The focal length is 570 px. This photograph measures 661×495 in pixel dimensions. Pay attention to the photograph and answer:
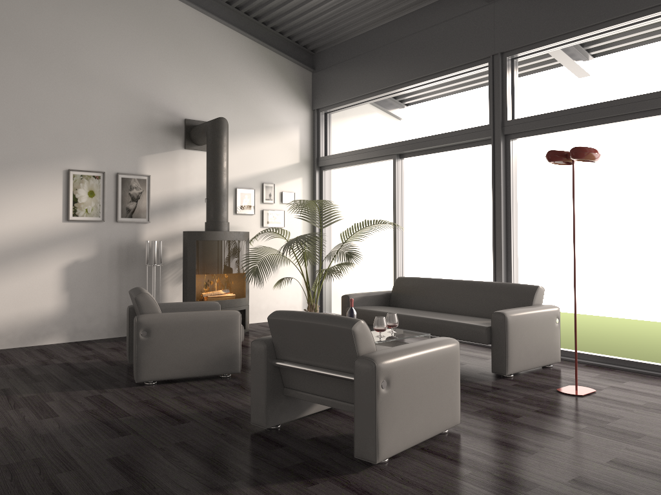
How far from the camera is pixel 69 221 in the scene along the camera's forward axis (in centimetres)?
638

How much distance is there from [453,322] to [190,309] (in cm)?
240

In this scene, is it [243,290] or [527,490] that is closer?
[527,490]

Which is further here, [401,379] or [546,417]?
[546,417]

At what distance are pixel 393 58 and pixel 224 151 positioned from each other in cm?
241

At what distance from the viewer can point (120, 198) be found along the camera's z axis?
6.71 meters

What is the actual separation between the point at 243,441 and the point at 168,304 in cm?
236

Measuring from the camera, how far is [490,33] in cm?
603

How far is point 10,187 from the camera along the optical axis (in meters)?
6.02

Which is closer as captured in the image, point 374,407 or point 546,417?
point 374,407

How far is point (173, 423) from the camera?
138 inches

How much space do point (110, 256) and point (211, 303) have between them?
1.93 meters

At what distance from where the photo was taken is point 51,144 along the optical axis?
629 centimetres

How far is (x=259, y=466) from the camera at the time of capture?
2821mm

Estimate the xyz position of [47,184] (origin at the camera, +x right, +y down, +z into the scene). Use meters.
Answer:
(-3.09, -0.45, 6.25)

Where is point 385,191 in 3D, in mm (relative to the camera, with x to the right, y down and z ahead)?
(896, -553, 9394)

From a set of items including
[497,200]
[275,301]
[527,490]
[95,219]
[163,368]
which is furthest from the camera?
[275,301]

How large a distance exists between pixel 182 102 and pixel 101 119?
3.43 ft

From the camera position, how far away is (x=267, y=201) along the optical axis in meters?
7.97

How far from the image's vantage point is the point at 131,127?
683 cm

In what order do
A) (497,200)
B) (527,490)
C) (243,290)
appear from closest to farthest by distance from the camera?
(527,490)
(497,200)
(243,290)

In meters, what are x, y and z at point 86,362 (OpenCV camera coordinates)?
(-2.25, 1.27, 5.27)

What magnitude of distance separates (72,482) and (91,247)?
4.27 meters
